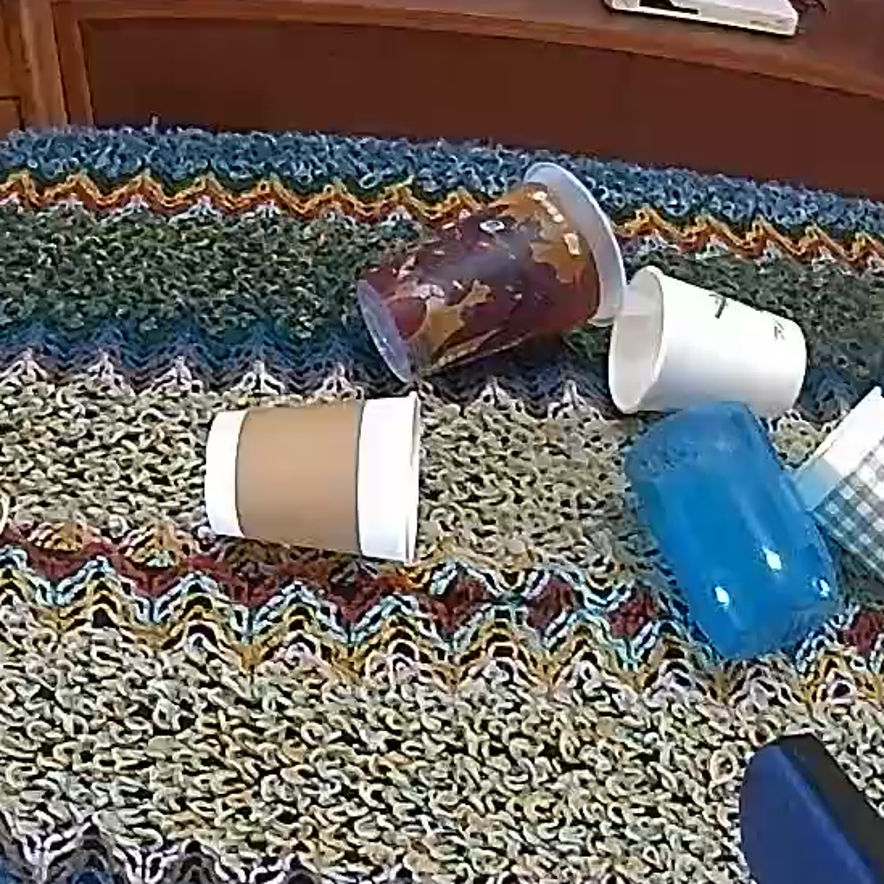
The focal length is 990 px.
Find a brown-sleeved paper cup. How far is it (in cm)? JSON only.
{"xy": [314, 479], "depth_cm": 38.8}
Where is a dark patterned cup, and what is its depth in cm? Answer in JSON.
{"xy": [490, 293], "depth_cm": 45.6}
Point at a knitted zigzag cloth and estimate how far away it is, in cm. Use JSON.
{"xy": [329, 775], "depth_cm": 37.1}
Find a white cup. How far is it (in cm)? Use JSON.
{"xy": [706, 353], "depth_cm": 43.9}
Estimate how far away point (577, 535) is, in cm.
44.1
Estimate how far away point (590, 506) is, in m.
0.450
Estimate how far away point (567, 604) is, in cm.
41.7
